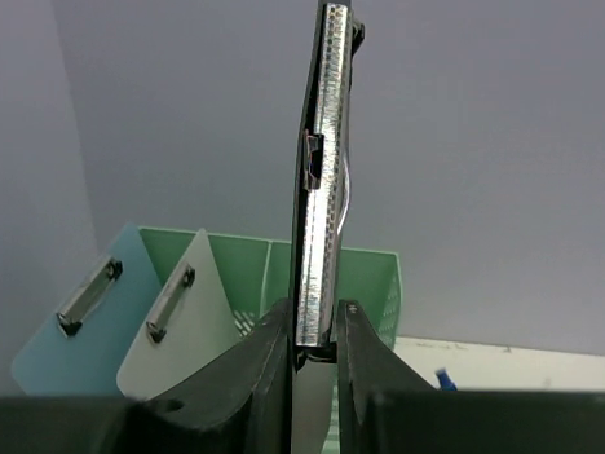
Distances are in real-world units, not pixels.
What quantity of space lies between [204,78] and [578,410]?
0.63 m

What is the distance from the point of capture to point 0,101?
0.51m

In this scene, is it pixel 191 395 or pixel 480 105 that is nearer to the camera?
pixel 191 395

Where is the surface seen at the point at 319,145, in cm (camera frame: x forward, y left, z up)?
(12.2, -0.4, 1.9)

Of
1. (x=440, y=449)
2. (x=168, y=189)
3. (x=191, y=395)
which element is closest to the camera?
(x=440, y=449)

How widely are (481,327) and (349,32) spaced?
2.666 ft

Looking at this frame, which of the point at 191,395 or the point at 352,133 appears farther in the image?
the point at 352,133

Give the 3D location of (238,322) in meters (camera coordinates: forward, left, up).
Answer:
(0.711, 0.089, -0.135)

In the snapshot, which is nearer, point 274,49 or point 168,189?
point 274,49

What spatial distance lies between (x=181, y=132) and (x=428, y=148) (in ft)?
1.05

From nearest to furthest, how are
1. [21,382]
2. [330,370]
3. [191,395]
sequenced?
[191,395] → [330,370] → [21,382]

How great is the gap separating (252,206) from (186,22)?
25.4cm

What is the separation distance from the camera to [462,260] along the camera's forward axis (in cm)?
76.3

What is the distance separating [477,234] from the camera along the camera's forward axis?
73.1 cm

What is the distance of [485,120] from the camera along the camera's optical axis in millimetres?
623

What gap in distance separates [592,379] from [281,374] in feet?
2.93

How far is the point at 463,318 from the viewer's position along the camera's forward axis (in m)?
0.84

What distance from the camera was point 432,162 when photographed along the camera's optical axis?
26.15 inches

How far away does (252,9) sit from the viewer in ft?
1.87

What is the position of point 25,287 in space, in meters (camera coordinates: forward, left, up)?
(0.587, 0.313, -0.069)

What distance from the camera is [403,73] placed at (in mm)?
595

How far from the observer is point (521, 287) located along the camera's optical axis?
2.586ft

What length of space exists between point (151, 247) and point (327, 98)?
1.745ft
